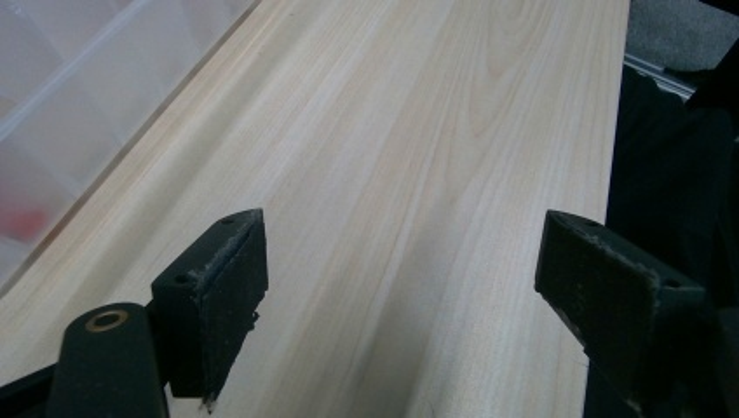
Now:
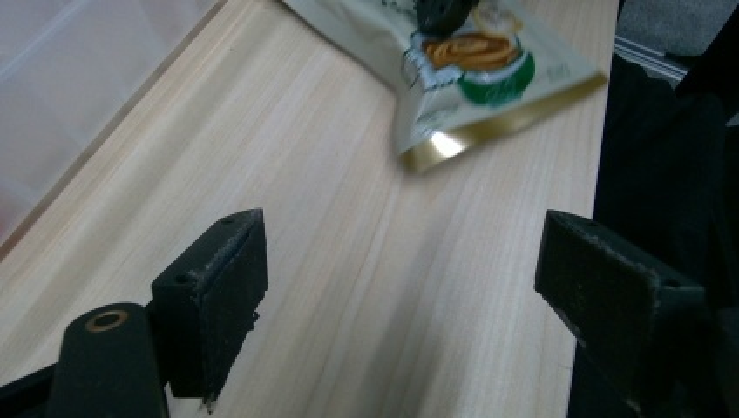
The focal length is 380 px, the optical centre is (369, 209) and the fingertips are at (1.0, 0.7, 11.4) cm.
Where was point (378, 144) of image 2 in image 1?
[402, 147]
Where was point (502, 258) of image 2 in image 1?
[521, 259]
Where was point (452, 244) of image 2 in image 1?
[473, 245]
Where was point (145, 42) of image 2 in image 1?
[180, 48]
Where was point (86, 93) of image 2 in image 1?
[129, 92]
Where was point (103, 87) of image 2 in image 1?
[144, 87]
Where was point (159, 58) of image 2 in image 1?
[192, 61]
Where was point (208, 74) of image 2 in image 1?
[238, 76]
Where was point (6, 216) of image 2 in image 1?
[51, 206]
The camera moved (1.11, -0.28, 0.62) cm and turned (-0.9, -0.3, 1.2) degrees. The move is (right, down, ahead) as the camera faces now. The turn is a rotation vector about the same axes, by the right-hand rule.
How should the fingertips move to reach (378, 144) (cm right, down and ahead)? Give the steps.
In image 1: (402, 147)
Lens distortion: small
Corrected for the turn = (402, 147) rotated by (0.9, 0.3, -1.2) degrees = (403, 140)
Parallax in x = 403 − 378 = 25 px
Pixels from centre = 403 − 369 = 34 px
Depth = (focal length × move right − pixels from centre × move ahead) ÷ parallax = (380 × 1.11 − 34 × 0.62) ÷ 25 = (421.8 − 21.08) ÷ 25 = 400.72 ÷ 25 = 16.0 cm
Right of the camera = (x − centre x) × depth ÷ focal length = (378 − 369) × 16.0 ÷ 380 = 0.4 cm
Down from the camera = (y − centre y) × depth ÷ focal length = (144 − 209) × 16.0 ÷ 380 = -2.7 cm
Offset = (right, down, depth) − fingertips = (0.4, -2.7, 16.0) − (1.0, 0.7, 11.4) = (-0.6, -3.4, 4.6) cm
If I closed now, would that point be between the fingertips? no
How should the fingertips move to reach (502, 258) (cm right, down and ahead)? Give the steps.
In image 1: (521, 259)
Lens distortion: small
Corrected for the turn = (521, 259) rotated by (0.9, 0.3, -1.2) degrees = (524, 250)
Parallax in x = 524 − 502 = 22 px
Pixels from centre = 524 − 369 = 155 px
Depth = (focal length × move right − pixels from centre × move ahead) ÷ parallax = (380 × 1.11 − 155 × 0.62) ÷ 22 = (421.8 − 96.1) ÷ 22 = 325.7 ÷ 22 = 14.8 cm
Right of the camera = (x − centre x) × depth ÷ focal length = (502 − 369) × 14.8 ÷ 380 = 5.2 cm
Down from the camera = (y − centre y) × depth ÷ focal length = (258 − 209) × 14.8 ÷ 380 = 1.9 cm
Offset = (right, down, depth) − fingertips = (5.2, 1.9, 14.8) − (1.0, 0.7, 11.4) = (4.2, 1.2, 3.4) cm
If I closed now, would that point be between the fingertips? no
